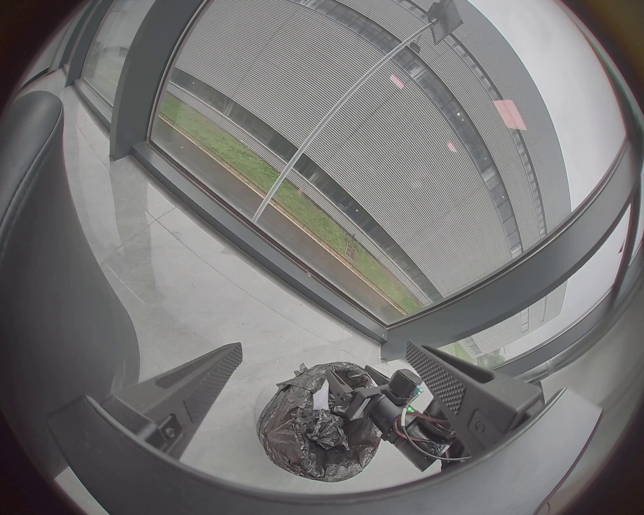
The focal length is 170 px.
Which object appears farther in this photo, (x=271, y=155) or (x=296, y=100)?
(x=271, y=155)

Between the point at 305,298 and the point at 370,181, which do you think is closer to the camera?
the point at 370,181

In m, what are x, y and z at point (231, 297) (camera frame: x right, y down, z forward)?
(-0.264, 0.115, 0.468)

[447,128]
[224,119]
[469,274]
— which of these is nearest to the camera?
[447,128]

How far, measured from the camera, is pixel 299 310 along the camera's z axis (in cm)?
61.3

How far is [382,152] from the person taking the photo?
1.231 ft

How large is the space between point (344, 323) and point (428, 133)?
2.349 ft

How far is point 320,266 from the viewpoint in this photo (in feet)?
2.116

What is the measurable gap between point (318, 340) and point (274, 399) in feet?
1.156

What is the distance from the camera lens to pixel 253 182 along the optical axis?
0.487 m

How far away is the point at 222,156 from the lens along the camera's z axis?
0.445 m

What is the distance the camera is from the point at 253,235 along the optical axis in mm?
589

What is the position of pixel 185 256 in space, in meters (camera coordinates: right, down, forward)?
(-0.396, -0.004, 0.430)

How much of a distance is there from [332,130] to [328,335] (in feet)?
2.187

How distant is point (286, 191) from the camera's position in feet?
1.611

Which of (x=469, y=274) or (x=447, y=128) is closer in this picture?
(x=447, y=128)

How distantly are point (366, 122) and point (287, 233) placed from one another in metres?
0.406

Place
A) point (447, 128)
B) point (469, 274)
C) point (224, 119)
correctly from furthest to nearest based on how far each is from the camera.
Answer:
point (469, 274) > point (224, 119) > point (447, 128)

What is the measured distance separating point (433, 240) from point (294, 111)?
0.541m

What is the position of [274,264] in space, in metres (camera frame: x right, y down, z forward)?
(-0.164, 0.019, 0.587)

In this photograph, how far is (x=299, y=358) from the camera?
51.3 cm

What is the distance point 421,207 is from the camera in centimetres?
43.9

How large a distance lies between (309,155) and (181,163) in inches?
18.69
